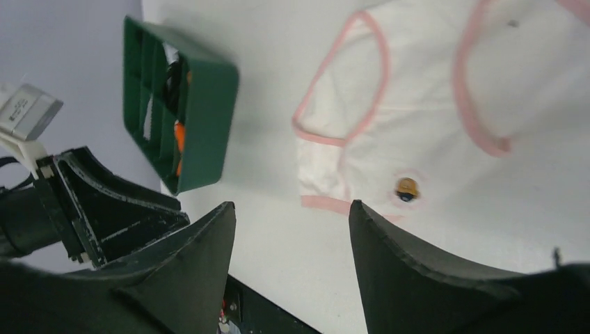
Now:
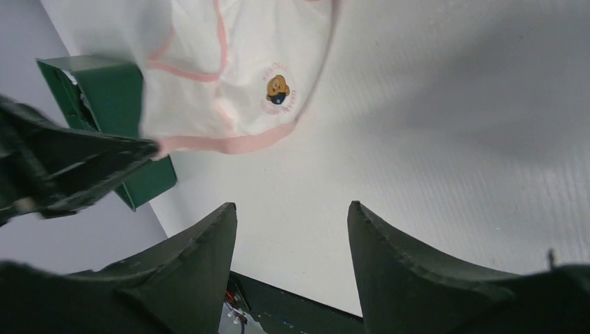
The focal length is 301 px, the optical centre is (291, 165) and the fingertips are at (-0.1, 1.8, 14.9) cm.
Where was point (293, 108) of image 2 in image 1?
[418, 209]
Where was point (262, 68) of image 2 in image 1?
[395, 165]
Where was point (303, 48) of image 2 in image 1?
[454, 174]
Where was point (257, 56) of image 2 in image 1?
[395, 154]
